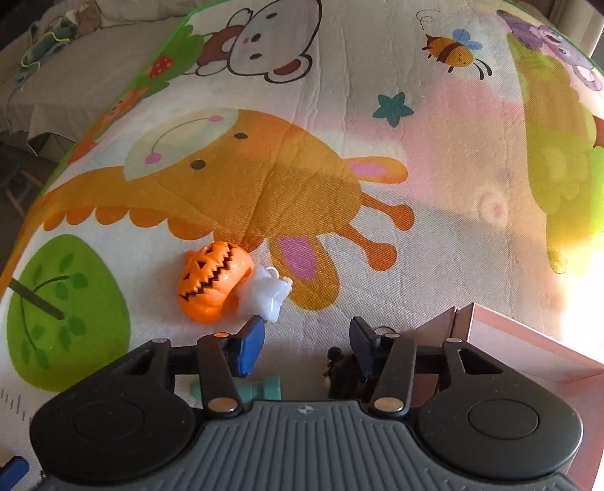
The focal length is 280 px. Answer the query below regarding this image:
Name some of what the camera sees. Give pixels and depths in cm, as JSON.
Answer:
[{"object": "white star-shaped toy", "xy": [266, 297], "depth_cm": 16.6}, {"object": "pink box", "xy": [529, 340], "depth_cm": 12.8}, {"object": "cartoon mat", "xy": [340, 159], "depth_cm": 27.0}]

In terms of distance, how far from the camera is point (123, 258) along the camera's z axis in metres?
0.188

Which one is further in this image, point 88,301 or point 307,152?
point 307,152

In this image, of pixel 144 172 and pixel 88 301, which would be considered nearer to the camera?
pixel 88 301

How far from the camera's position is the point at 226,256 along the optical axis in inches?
6.72

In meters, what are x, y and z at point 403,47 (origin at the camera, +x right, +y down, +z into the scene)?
(0.115, -0.243, 0.249)

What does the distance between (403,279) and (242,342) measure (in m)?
0.149

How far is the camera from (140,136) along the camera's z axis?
0.852 ft

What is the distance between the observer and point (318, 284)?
19.7 cm

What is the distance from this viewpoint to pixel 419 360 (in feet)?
0.274

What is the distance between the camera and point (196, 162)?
244mm

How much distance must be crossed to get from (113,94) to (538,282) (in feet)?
2.648

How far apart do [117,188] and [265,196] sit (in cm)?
14.7

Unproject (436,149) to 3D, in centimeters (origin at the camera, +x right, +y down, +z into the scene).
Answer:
(13.8, -11.0, 26.0)

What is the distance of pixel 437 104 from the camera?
247 millimetres

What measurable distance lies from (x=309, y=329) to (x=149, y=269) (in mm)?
126

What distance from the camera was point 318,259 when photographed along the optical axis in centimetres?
20.6

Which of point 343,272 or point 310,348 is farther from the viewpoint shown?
point 343,272
